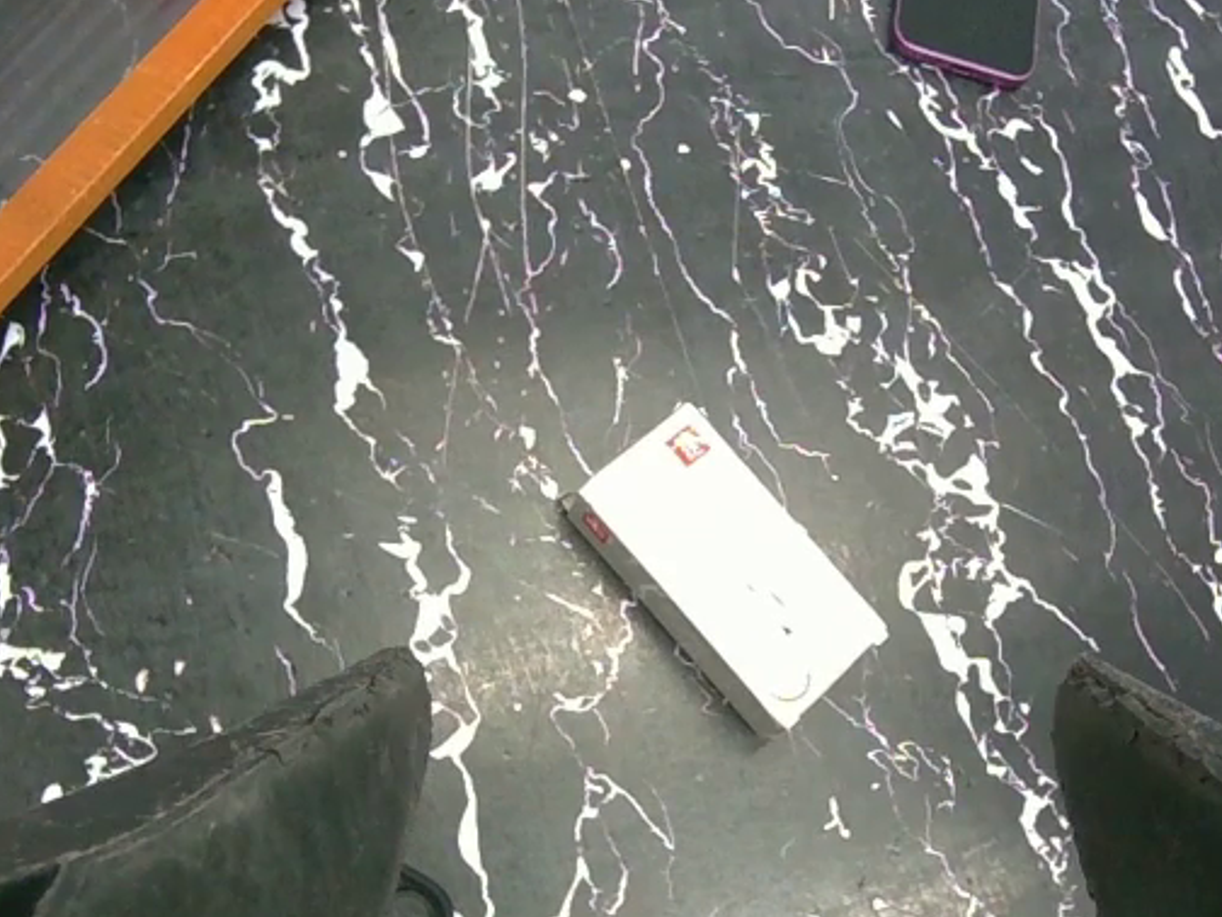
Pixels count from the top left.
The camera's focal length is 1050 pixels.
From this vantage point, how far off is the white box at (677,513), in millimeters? Approx. 369 millimeters.
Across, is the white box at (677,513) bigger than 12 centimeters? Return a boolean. False
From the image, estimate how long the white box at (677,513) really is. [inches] Approx. 4.3 inches.
